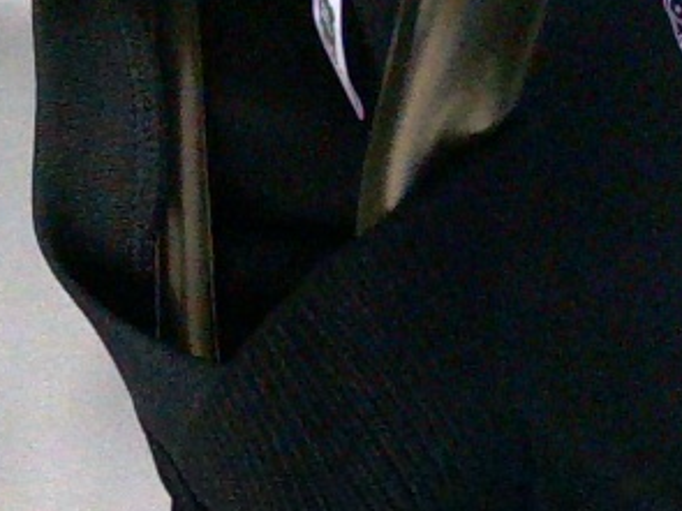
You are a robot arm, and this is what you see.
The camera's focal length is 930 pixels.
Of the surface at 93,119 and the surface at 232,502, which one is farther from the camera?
The surface at 93,119

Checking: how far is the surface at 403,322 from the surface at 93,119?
3 inches

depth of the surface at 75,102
5 inches

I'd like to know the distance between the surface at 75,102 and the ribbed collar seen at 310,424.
3 inches

